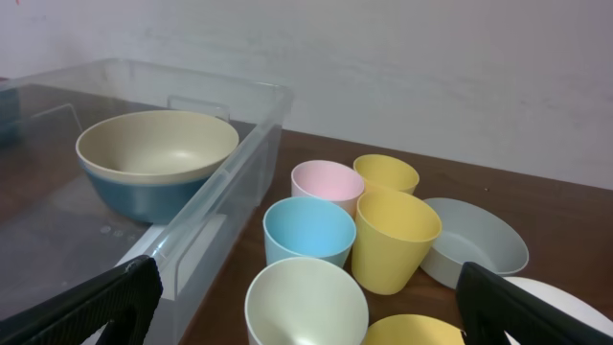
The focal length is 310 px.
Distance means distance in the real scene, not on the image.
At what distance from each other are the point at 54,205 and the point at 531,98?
2.323 ft

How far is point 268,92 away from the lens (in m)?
0.404

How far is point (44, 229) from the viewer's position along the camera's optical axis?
0.319 m

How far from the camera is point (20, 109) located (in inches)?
12.44

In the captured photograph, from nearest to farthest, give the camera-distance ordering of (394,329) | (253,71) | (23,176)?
(394,329)
(23,176)
(253,71)

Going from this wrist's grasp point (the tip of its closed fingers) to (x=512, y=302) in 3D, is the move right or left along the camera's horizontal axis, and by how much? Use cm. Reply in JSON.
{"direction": "right", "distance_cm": 4.8}

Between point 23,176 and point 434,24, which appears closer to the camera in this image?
point 23,176

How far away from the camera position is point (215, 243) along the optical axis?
26.5 centimetres

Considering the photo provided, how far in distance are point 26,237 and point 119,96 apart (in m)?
0.214

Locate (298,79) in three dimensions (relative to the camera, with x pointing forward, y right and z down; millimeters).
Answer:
(574, -10, -170)

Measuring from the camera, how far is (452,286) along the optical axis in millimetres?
316

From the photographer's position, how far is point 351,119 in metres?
0.595

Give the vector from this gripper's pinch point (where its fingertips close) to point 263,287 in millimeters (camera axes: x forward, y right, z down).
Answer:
(117, -27, 44)

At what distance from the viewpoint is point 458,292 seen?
0.095m

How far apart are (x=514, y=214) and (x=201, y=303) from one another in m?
0.451

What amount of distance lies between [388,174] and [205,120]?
9.80 inches

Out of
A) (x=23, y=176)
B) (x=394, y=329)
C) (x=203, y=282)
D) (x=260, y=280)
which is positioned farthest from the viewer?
(x=23, y=176)

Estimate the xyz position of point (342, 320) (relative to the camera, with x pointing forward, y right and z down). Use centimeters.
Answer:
(21.8, 2.7, 10.5)

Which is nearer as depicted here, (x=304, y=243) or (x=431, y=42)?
(x=304, y=243)

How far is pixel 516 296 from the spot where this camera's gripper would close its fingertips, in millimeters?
55

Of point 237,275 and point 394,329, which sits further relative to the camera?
point 237,275

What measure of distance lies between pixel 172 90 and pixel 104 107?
9.4cm

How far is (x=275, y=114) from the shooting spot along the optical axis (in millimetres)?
323

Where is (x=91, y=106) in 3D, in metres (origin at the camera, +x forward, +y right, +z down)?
(0.398, -0.275, -0.083)

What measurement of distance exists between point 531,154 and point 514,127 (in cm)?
6.6

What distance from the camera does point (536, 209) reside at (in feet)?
1.576

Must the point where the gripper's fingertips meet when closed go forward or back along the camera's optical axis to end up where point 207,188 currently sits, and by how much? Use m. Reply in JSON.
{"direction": "forward", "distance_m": 0.101}
